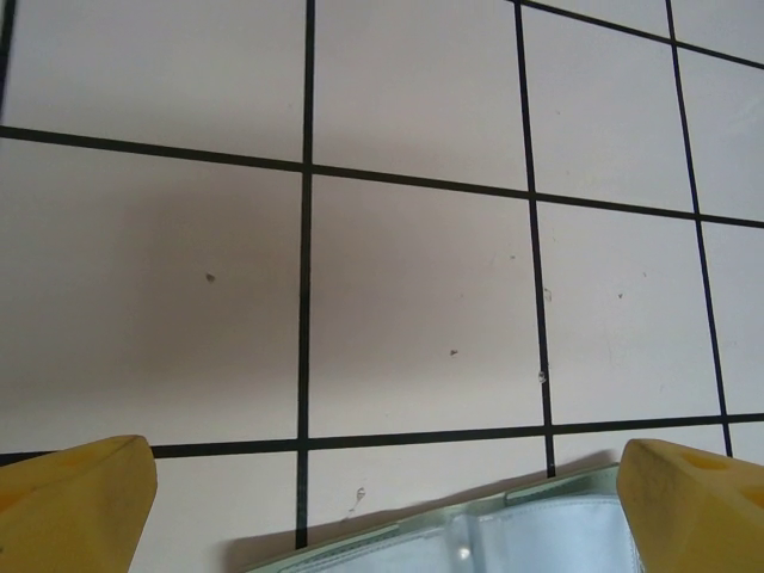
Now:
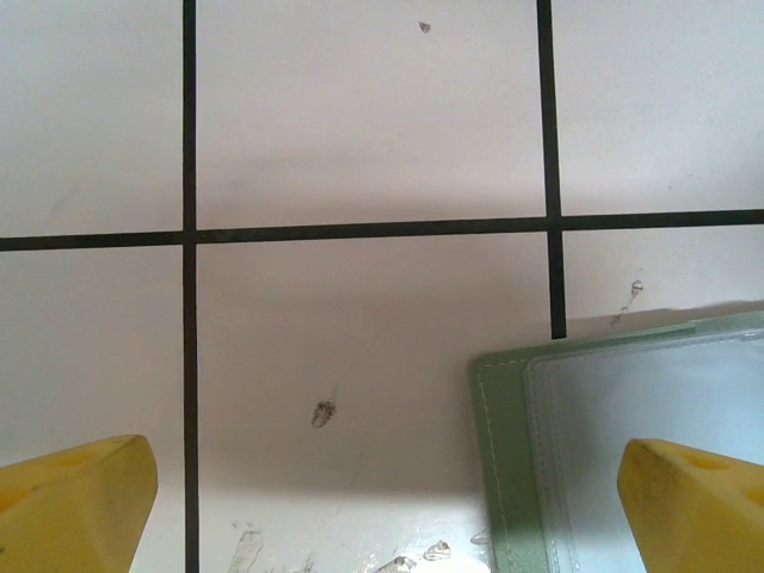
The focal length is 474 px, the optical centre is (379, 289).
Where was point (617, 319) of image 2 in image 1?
[346, 521]
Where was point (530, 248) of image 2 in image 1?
[283, 467]
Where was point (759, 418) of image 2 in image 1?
out of view
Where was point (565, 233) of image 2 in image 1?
[310, 452]
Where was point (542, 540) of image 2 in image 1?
out of view
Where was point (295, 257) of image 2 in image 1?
hidden
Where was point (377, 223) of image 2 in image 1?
[149, 446]
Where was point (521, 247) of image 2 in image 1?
[274, 465]
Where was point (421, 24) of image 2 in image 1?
[206, 271]
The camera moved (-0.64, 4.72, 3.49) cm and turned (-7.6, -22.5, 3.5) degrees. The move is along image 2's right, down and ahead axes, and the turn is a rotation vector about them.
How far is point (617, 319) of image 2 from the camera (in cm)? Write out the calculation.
Match in image 1: (346, 521)
Lens distortion: small
With the camera's turn undone = (346, 521) rotated by (7.6, 22.5, -3.5) degrees = (547, 453)
Shift in y = 453 − 319 = 134 px
Pixels from centre = 453 − 289 = 164 px
Depth = (focal length × move down − pixels from centre × move ahead) ÷ shift = (474 × 4.72 − 164 × 3.49) ÷ 134 = (2237.28 − 572.36) ÷ 134 = 1664.92 ÷ 134 = 12.4 cm
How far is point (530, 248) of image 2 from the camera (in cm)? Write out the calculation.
Match in image 1: (283, 467)
Lens distortion: small
With the camera's turn undone = (283, 467) rotated by (7.6, 22.5, -3.5) degrees = (481, 398)
Shift in y = 398 − 248 = 150 px
Pixels from centre = 398 − 289 = 109 px
Depth = (focal length × move down − pixels from centre × move ahead) ÷ shift = (474 × 4.72 − 109 × 3.49) ÷ 150 = (2237.28 − 380.41) ÷ 150 = 1856.87 ÷ 150 = 12.4 cm
